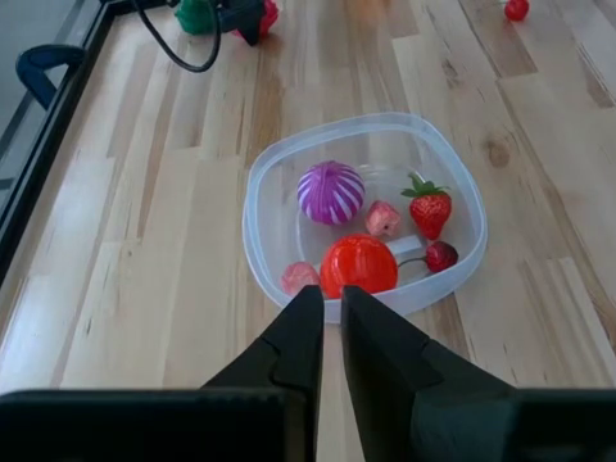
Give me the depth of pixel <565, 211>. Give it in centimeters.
Its depth is about 33.0 cm.
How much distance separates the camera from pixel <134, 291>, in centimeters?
Roughly 35.9 cm.
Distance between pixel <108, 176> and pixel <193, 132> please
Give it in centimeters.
10.4 cm
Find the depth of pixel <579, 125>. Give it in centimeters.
37.6 cm.
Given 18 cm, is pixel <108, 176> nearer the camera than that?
no
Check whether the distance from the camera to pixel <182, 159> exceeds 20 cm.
yes
